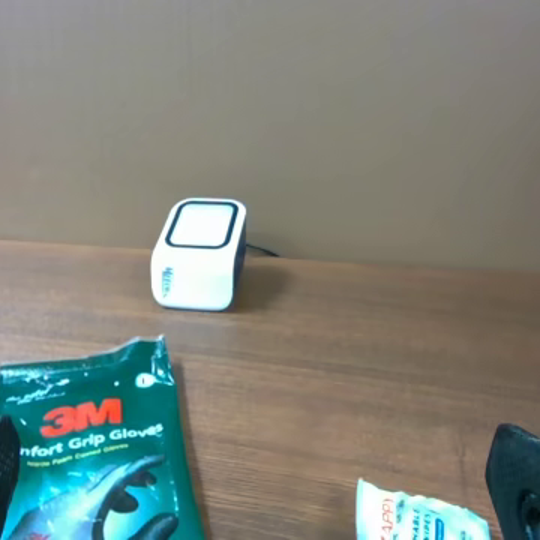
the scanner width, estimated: 9.5cm
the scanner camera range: 50.5cm
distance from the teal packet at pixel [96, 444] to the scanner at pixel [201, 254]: 23.0cm
